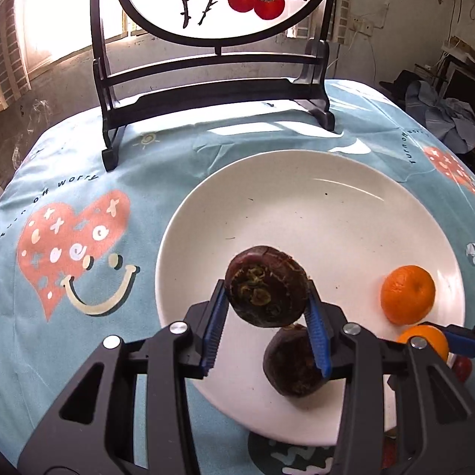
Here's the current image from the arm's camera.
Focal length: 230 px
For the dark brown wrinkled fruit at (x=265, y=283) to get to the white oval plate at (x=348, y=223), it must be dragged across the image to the right.
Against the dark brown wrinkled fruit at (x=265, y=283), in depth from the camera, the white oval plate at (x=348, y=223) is farther.
